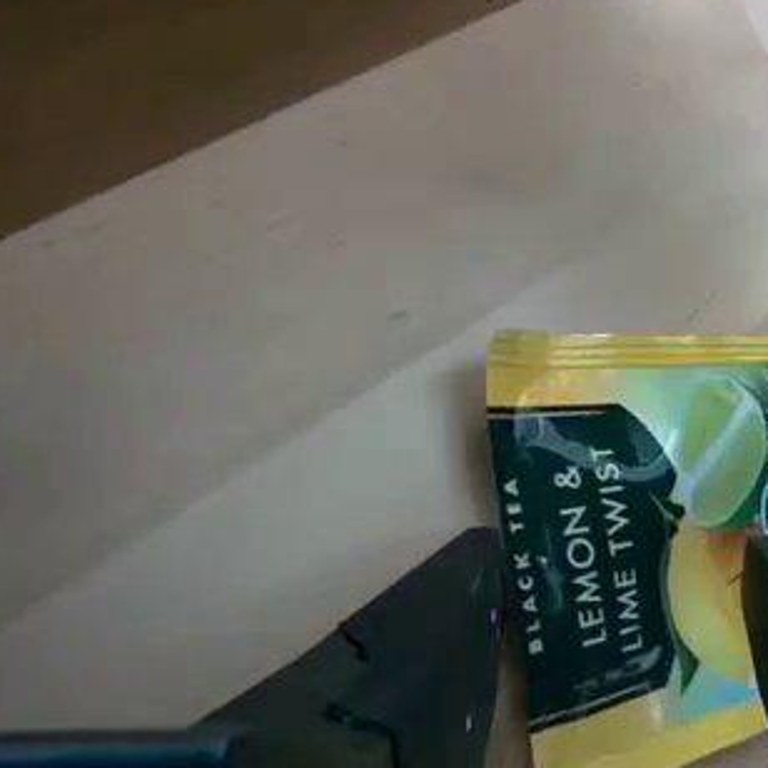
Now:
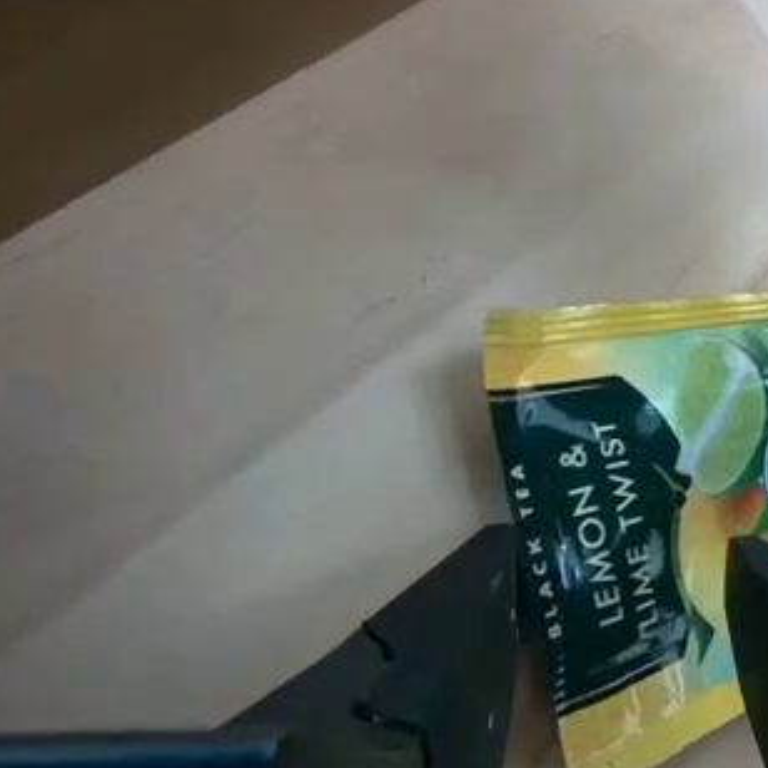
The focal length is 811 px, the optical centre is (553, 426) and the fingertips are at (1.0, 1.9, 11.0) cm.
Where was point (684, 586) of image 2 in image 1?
[670, 614]
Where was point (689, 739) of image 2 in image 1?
[669, 767]
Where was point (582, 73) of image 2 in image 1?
[616, 114]
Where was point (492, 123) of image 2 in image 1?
[525, 153]
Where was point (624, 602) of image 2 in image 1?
[608, 624]
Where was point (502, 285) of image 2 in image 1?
[519, 306]
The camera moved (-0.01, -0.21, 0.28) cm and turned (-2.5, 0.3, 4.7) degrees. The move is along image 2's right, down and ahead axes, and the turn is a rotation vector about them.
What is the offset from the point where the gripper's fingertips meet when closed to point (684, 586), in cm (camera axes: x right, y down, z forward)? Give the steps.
Same point in image 1: (670, 614)
Lens distortion: small
Without the rotation = (670, 614) rotated by (2.5, -0.3, -4.7) degrees = (678, 567)
Shift in y = 567 - 586 = -19 px
Pixels from centre = 567 - 426 = 141 px
Depth = (focal length * move down - pixels from centre * move ahead) / shift = (811 * (-0.21) - 141 * 0.28) / (-19) = (-170.31 - 39.48) / (-19) = -209.79 / (-19) = 11.0 cm
Right of the camera = (x - centre x) * depth / focal length = (684 - 553) * 11.0 / 811 = 1.8 cm
Down from the camera = (y - centre y) * depth / focal length = (586 - 426) * 11.0 / 811 = 2.2 cm
From the fingertips = (right, down, depth) - fingertips = (1.8, 2.2, 11.0) - (1.0, 1.9, 11.0) = (0.8, 0.3, 0.0) cm
Would closing now pinch that exact spot? yes
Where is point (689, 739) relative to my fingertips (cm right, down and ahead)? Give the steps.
Same point in image 1: (669, 767)
Lens distortion: small
Without the rotation = (669, 767) rotated by (2.5, -0.3, -4.7) degrees = (688, 716)
Shift in y = 716 - 739 = -23 px
Pixels from centre = 716 - 426 = 290 px
Depth = (focal length * move down - pixels from centre * move ahead) / shift = (811 * (-0.21) - 290 * 0.28) / (-23) = (-170.31 - 81.2) / (-23) = -251.51 / (-23) = 10.9 cm
Right of the camera = (x - centre x) * depth / focal length = (689 - 553) * 10.9 / 811 = 1.8 cm
Down from the camera = (y - centre y) * depth / focal length = (739 - 426) * 10.9 / 811 = 4.2 cm
From the fingertips = (right, down, depth) - fingertips = (1.8, 4.2, 10.9) - (1.0, 1.9, 11.0) = (0.8, 2.3, -0.1) cm
Would closing now pinch that exact spot? no
